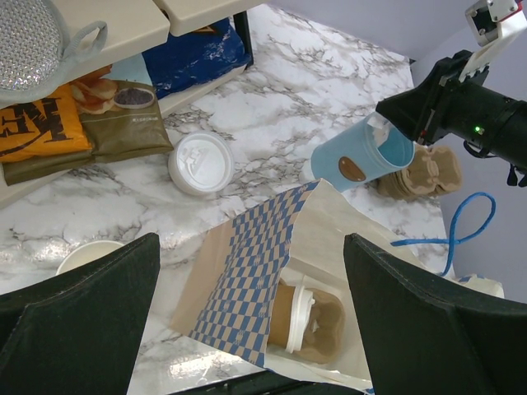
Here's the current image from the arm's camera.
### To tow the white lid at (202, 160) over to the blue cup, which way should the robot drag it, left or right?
right

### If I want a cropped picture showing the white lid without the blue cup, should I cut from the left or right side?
right

